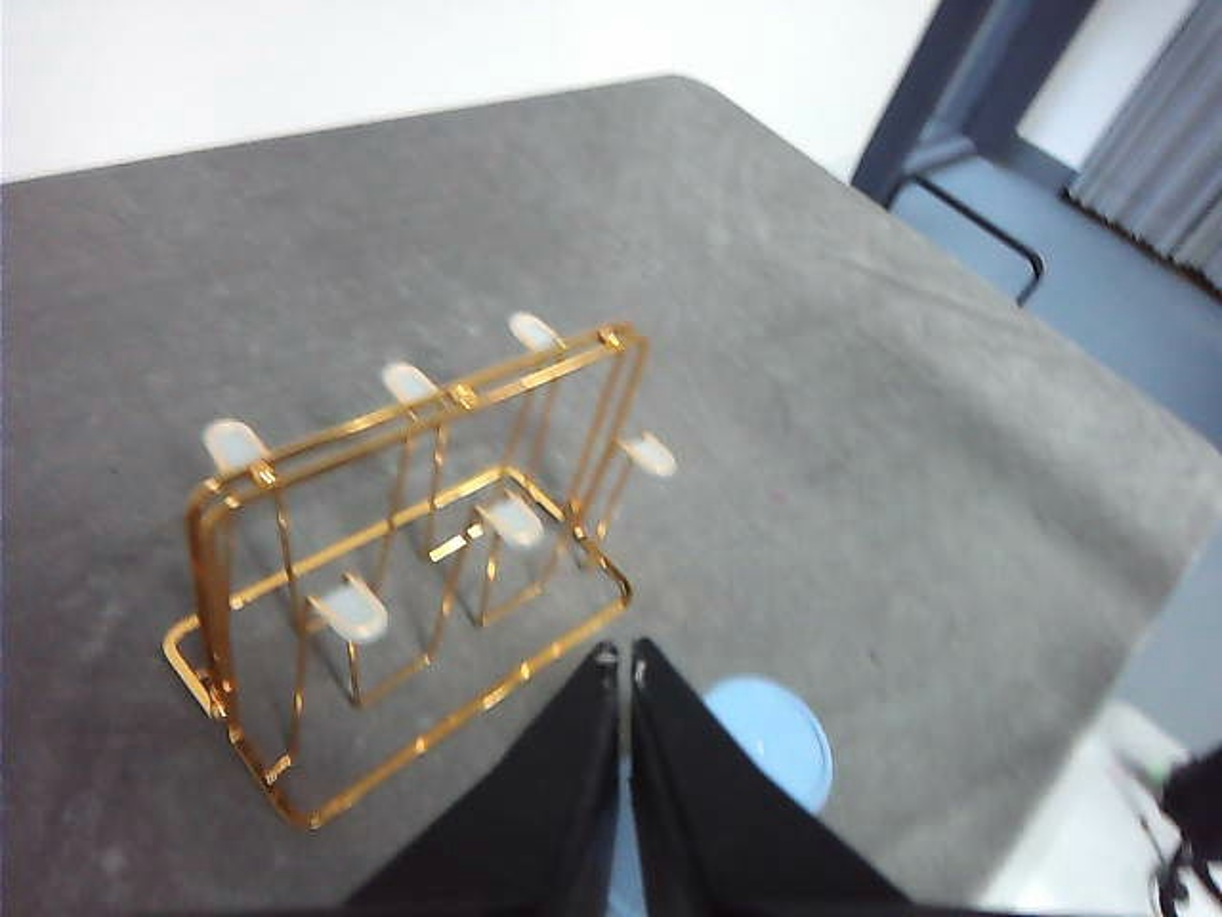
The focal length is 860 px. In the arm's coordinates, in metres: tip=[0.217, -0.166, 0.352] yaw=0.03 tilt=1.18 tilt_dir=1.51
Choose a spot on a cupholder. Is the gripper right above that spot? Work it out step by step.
Cupholder: pixel (411, 554)
Where the gripper would land: below the image
Error right in the image ~ -0.064 m
Error up in the image ~ 0.274 m
Image right, in the arm's axes = (cos(yaw), sin(yaw)) = (cos(0.03), sin(0.03)) = (1.000, 0.030)
Image up, in the arm's axes = (-sin(yaw), cos(yaw)) = (-0.030, 1.000)
Move = error right * image right + error up * image up = -0.064 * (1.000, 0.030) + 0.274 * (-0.030, 1.000) = (-0.072, 0.272) m
Target = tip + move = (0.217, -0.166) + (-0.072, 0.272) = (0.145, 0.106) m
Distance to move = sqrt((-0.072)**2 + 0.272**2) = 0.281 m
Lined up (within 0.02 m)? 0.281 >= 0.02, so no
